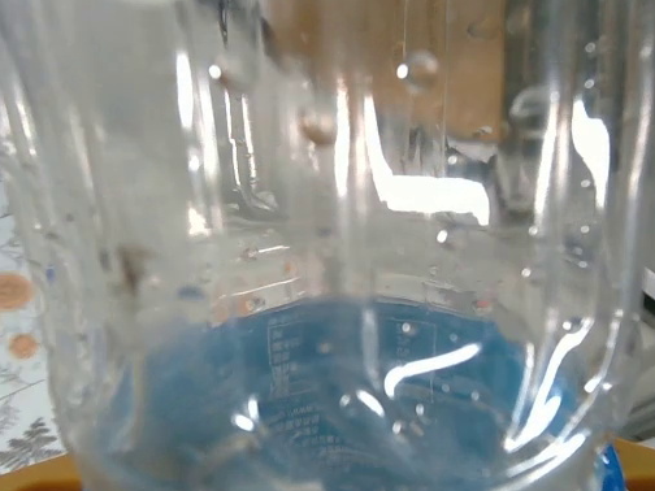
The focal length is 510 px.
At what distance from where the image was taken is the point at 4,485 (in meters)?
0.071

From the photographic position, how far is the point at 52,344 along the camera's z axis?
0.416m

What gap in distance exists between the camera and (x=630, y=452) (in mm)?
74

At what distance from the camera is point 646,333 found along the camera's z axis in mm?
677

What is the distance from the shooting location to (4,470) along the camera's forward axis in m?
0.359

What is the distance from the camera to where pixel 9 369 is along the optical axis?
404 millimetres
